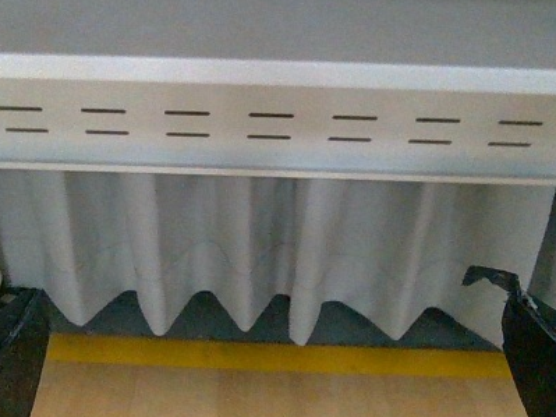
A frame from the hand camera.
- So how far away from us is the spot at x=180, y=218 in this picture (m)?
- Around 0.757 m.
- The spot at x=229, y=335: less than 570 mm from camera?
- nope
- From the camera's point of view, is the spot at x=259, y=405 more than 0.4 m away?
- yep
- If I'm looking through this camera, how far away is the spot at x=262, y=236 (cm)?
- 77.0 cm from the camera.
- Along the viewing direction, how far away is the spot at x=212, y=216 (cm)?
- Maybe 76.4 cm.
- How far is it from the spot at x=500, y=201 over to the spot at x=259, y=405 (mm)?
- Roughly 416 mm in a straight line.
